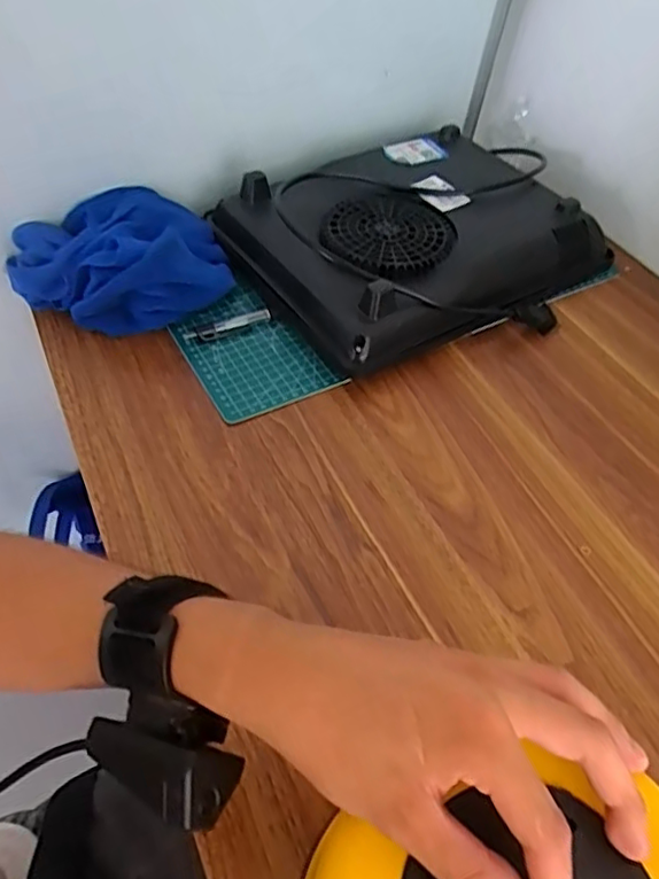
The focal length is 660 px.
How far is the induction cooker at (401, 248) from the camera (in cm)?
66.6
